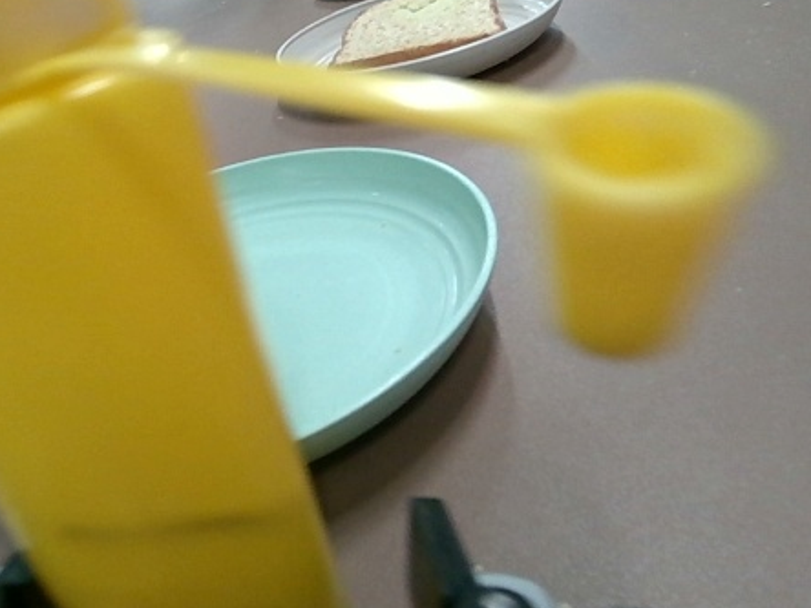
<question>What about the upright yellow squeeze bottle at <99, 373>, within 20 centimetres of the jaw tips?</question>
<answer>yes</answer>
